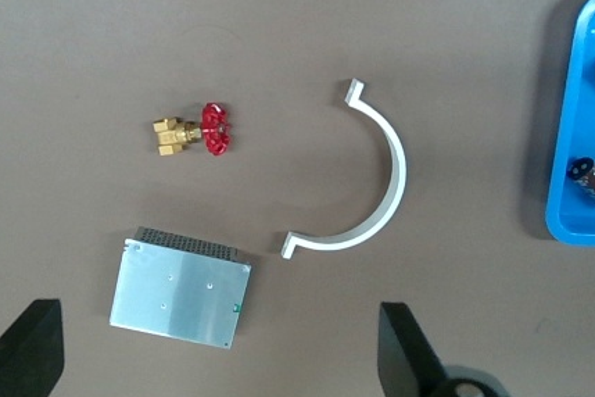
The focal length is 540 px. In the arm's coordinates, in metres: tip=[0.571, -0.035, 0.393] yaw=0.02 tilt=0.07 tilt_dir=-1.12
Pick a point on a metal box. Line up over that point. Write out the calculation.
Metal box: pixel (180, 285)
Going straight down, the gripper lands at: (233, 130)
Gap right in the image ≈ -0.057 m
Gap up in the image ≈ -0.154 m
Image right, in the arm's axes = (cos(yaw), sin(yaw)) = (cos(0.02), sin(0.02)) = (1.000, 0.020)
Image up, in the arm's axes = (-sin(yaw), cos(yaw)) = (-0.020, 1.000)
Move = gap right * image right + gap up * image up = -0.057 * (1.000, 0.020) + (-0.154) * (-0.020, 1.000) = (-0.054, -0.155) m
Goal = tip + move = (0.571, -0.035) + (-0.054, -0.155) = (0.517, -0.190) m
Length of the move = sqrt((-0.054)^2 + (-0.155)^2) = 0.164 m
Already lined up (within 0.02 m)? 0.164 >= 0.02, so no
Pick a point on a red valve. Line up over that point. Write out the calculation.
Red valve: pixel (214, 125)
Going straight down, the gripper lands at: (233, 130)
Gap right in the image ≈ -0.018 m
Gap up in the image ≈ 0.012 m
Image right, in the arm's axes = (cos(yaw), sin(yaw)) = (cos(0.02), sin(0.02)) = (1.000, 0.020)
Image up, in the arm's axes = (-sin(yaw), cos(yaw)) = (-0.020, 1.000)
Move = gap right * image right + gap up * image up = -0.018 * (1.000, 0.020) + 0.012 * (-0.020, 1.000) = (-0.018, 0.012) m
Goal = tip + move = (0.571, -0.035) + (-0.018, 0.012) = (0.553, -0.023) m
Length of the move = sqrt((-0.018)^2 + 0.012^2) = 0.022 m
Already lined up (within 0.02 m)? 0.022 >= 0.02, so no
